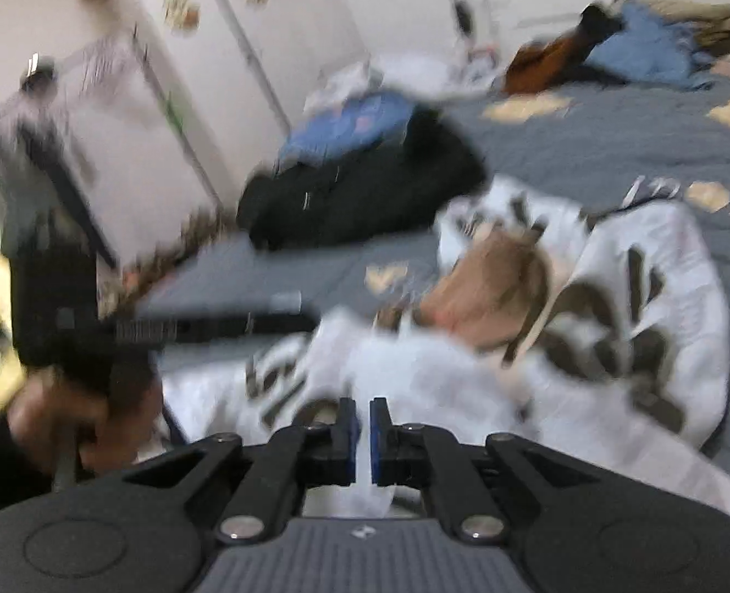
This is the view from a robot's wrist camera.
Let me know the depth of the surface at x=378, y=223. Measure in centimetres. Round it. The depth is 50 centimetres.
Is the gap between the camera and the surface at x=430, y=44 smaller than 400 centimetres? yes
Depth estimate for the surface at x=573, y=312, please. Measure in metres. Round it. It's 0.22 metres away.
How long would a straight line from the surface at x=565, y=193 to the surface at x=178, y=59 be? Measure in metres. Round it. Roughly 1.90 metres.
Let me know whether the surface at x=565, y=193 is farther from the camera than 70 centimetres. no
